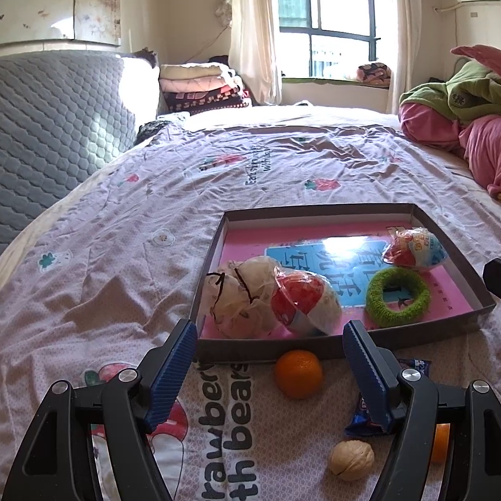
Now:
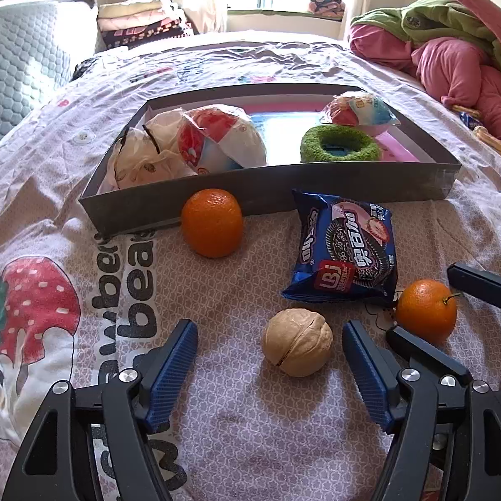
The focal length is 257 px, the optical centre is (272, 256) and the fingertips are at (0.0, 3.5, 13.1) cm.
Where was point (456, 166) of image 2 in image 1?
[491, 307]
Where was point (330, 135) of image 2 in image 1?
[391, 279]
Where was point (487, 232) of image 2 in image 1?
out of view
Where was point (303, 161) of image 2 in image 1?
[368, 319]
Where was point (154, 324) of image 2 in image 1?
[249, 440]
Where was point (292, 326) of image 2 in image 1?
[350, 455]
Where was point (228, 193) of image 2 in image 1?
[312, 355]
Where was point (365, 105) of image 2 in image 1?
[422, 248]
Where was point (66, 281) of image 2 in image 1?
[175, 401]
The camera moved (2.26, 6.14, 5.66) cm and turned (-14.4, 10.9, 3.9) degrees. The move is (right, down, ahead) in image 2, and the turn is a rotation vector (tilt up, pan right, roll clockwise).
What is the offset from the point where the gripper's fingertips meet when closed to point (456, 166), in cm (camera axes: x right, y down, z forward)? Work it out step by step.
Match in image 1: (491, 307)
Lens distortion: too large to triangulate
Estimated depth: about 16.6 cm
Right of the camera: about 15.5 cm
Down from the camera: about -7.6 cm
From the fingertips = (right, down, depth) - fingertips = (15.5, -7.6, 16.6) - (0.0, 3.5, 13.1) = (15.5, -11.1, 3.5) cm
If I closed now, would that point be between the fingertips? no
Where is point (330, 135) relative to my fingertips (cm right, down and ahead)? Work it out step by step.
Match in image 1: (391, 279)
Lens distortion: too large to triangulate
Estimated depth: about 21.0 cm
Right of the camera: about 5.2 cm
Down from the camera: about -10.9 cm
From the fingertips = (right, down, depth) - fingertips = (5.2, -10.9, 21.0) - (0.0, 3.5, 13.1) = (5.2, -14.4, 7.9) cm
If I closed now, would that point be between the fingertips? no
